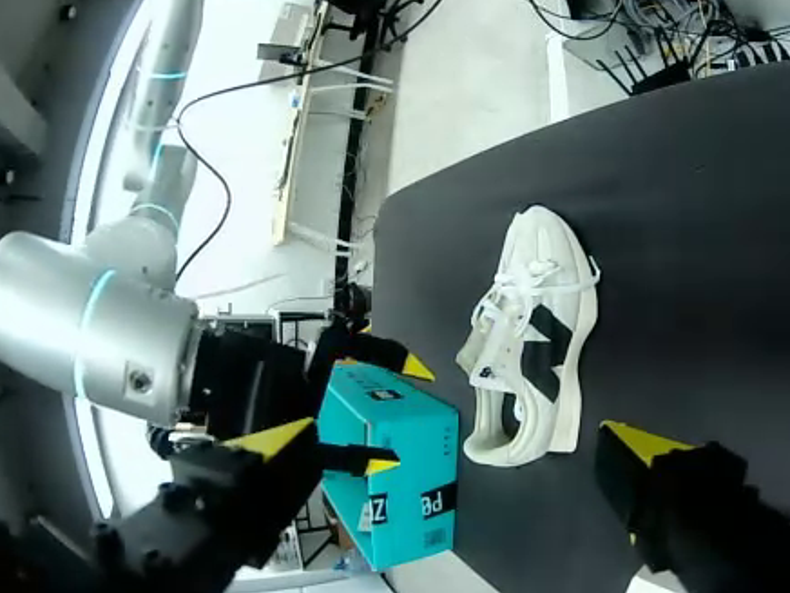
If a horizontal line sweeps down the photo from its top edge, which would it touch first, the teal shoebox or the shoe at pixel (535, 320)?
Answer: the shoe
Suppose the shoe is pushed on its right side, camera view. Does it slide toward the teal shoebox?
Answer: yes
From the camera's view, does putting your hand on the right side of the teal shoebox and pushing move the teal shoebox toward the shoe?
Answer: no
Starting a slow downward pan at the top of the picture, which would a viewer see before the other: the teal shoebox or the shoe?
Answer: the shoe
